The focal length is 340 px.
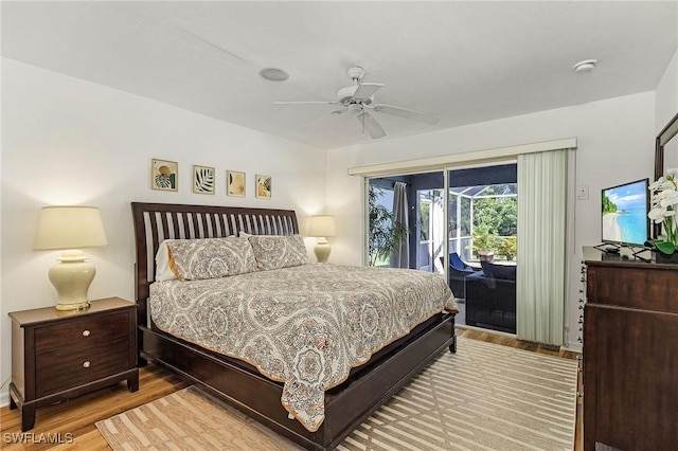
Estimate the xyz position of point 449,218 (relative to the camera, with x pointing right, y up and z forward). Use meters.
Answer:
(1.52, 0.09, 4.64)

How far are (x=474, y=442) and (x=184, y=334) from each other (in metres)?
2.19

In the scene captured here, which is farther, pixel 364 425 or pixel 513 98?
pixel 513 98

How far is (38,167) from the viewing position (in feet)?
8.99

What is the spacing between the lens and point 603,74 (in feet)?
9.43

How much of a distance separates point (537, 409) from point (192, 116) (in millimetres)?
4236

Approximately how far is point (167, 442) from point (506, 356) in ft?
10.1

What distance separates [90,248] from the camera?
3.03 m

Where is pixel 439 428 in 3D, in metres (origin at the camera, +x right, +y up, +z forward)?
(0.66, -1.34, 2.24)

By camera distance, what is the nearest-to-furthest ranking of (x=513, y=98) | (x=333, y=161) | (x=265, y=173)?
(x=513, y=98) < (x=265, y=173) < (x=333, y=161)

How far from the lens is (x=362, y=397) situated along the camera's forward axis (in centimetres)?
213

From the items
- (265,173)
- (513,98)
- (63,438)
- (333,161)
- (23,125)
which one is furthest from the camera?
(333,161)

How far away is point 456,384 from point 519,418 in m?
0.56

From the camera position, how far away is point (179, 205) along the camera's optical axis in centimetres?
362

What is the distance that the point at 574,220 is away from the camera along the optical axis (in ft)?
11.9

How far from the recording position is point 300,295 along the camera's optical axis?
2299 mm

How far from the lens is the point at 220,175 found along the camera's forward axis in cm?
411

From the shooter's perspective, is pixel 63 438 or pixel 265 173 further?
pixel 265 173

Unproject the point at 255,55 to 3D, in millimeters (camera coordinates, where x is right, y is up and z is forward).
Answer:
(-625, 1278, 2545)

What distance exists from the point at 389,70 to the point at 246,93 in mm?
1410

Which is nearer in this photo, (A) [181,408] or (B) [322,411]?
(B) [322,411]

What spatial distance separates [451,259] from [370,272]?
5.70 feet

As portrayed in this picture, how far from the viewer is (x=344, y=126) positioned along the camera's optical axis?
438 centimetres
